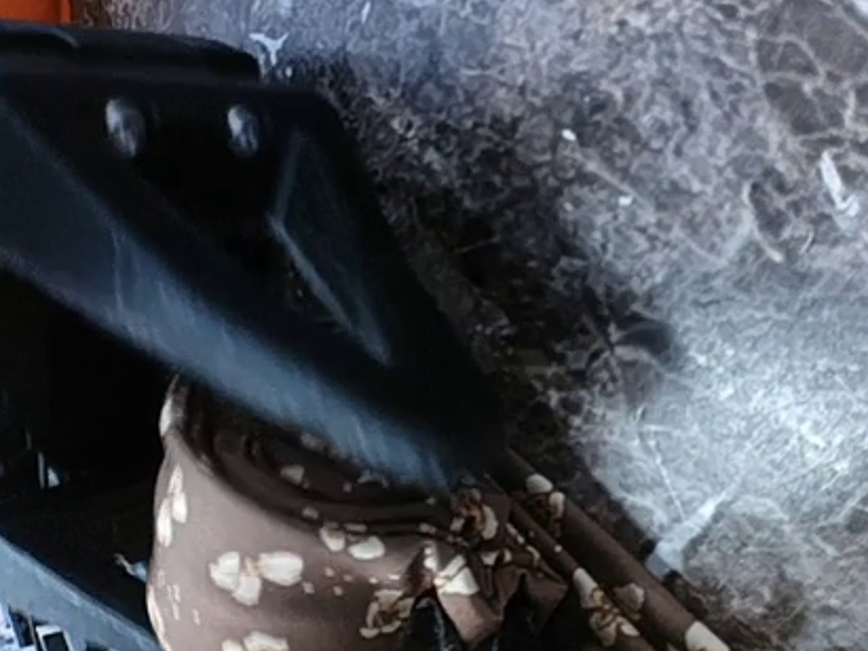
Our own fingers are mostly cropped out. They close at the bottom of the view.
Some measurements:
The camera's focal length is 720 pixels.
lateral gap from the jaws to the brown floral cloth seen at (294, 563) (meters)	left by 0.021
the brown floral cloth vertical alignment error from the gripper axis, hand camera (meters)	up by 0.019
